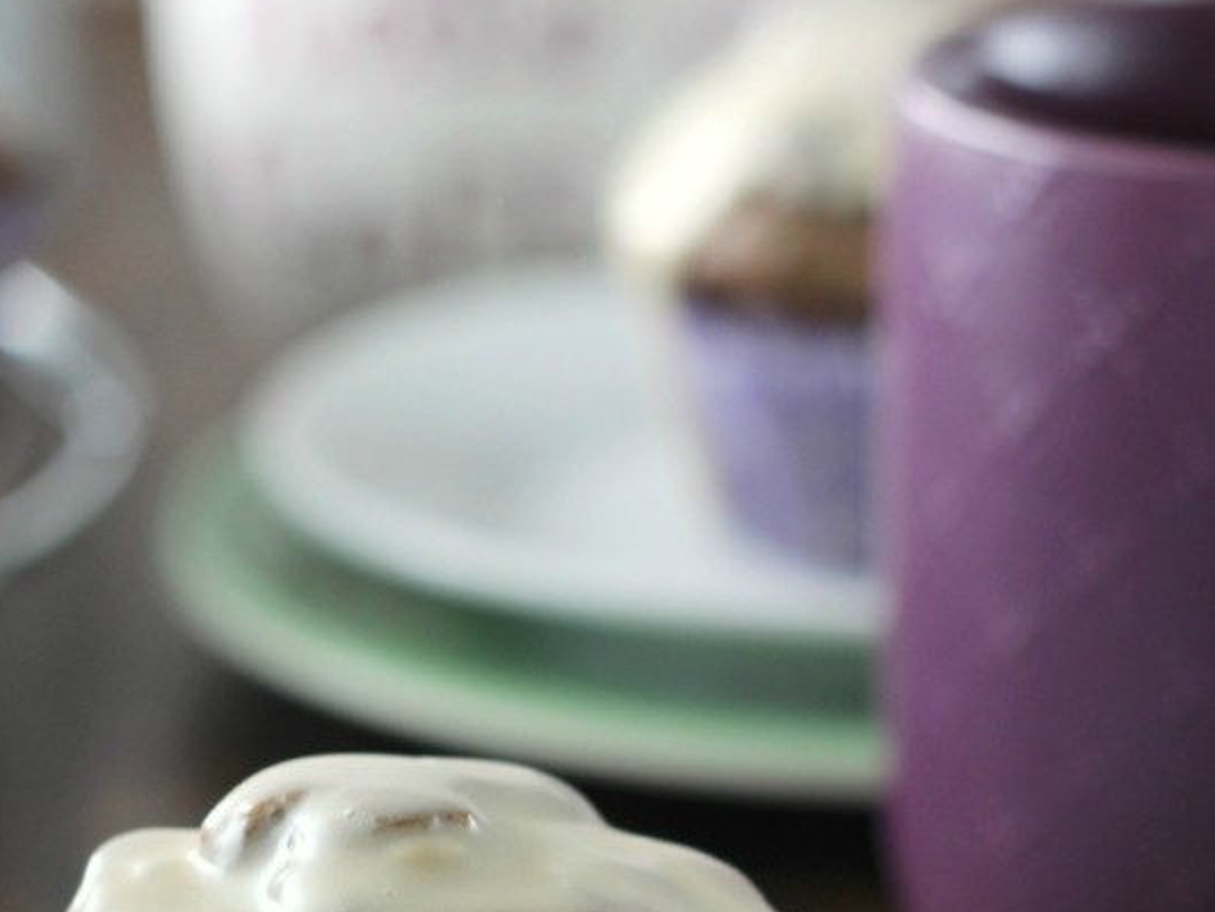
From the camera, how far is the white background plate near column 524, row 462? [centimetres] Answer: approximately 58.8 centimetres
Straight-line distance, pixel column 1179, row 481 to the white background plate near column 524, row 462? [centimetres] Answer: approximately 16.8 centimetres
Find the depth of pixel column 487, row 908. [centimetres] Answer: approximately 35.9 centimetres
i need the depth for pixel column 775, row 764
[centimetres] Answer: approximately 49.5 centimetres
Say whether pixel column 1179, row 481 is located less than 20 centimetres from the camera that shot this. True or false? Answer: false
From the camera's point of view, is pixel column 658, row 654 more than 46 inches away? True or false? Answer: false
